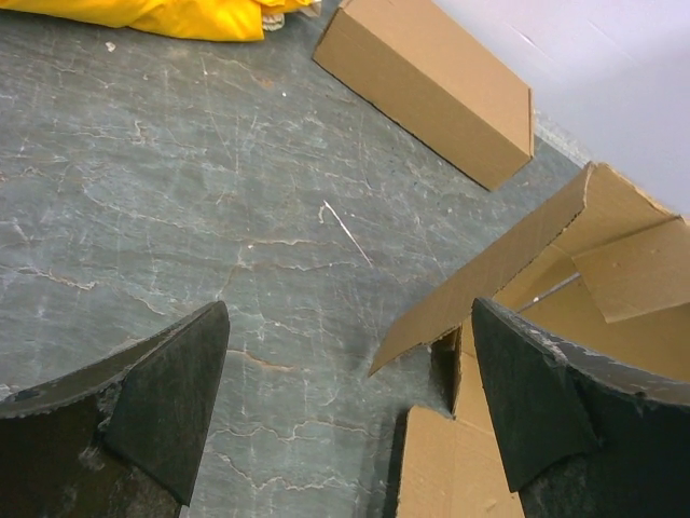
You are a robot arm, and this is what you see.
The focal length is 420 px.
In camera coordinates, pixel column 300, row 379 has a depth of 10.4 inches.
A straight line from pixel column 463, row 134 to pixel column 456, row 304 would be 11.2 inches long.
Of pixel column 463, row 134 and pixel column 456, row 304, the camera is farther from pixel column 463, row 134.
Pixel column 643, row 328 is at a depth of 11.0 inches.
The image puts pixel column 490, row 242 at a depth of 17.9 inches.
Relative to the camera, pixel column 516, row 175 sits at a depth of 22.4 inches.
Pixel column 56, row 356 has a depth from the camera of 8.0 inches.
